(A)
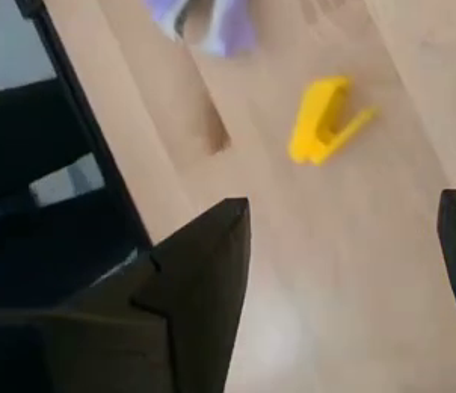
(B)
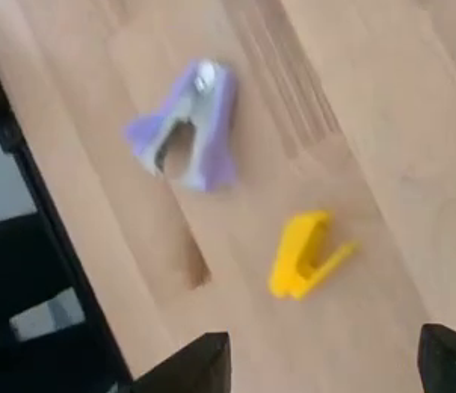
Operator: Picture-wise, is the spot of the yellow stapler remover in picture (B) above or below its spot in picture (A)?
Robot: below
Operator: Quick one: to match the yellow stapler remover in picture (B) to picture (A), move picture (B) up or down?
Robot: up
